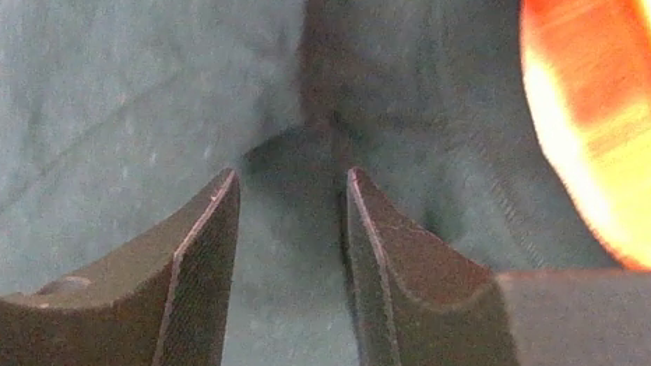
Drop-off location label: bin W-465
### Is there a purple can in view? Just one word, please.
No

### Are the gripper and the point located at 169,10 aligned to within 0.02 m?
No.

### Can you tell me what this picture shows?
Two dark gripper jaws point at wrinkled grey-green fabric, with a bright orange and yellow object at the upper right.

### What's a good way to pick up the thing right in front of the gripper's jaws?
Pinch a raised fold of the fabric gently and lift it slowly so it doesn't snag.

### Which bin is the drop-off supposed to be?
Bin W-465

